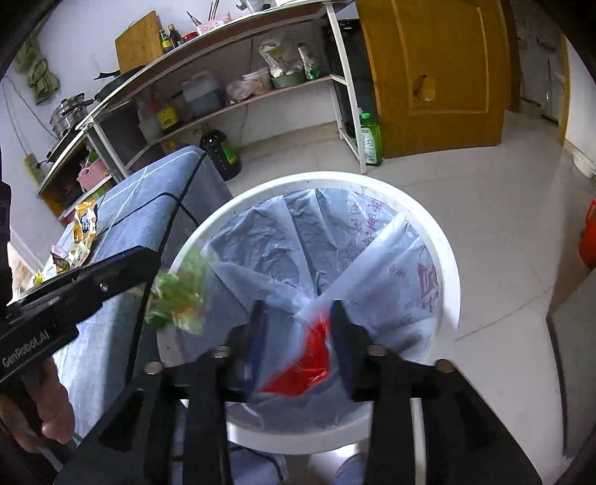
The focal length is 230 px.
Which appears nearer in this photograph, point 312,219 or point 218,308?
point 218,308

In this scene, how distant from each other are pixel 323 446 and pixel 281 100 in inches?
51.22

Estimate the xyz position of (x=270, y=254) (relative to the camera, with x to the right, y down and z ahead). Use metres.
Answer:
(-0.034, 0.005, 0.292)

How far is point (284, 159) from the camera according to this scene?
1157 mm

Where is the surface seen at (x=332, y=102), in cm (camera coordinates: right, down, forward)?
(19.3, -80.3, 104.7)

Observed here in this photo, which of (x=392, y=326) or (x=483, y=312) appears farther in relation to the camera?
(x=483, y=312)

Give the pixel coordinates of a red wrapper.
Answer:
(309, 366)

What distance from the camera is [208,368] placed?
2.69 inches

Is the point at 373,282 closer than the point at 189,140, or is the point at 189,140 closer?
the point at 373,282

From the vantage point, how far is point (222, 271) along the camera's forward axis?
0.24m

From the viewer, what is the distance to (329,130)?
45.85 inches

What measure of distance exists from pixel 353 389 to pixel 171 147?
1.36 metres

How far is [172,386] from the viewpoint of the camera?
6.3 centimetres

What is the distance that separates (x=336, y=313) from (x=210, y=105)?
1128 millimetres

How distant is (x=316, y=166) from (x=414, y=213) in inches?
37.08

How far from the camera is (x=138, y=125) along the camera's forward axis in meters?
0.84

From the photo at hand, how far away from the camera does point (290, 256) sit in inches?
11.72

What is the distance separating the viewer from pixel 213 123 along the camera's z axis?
105.1 cm
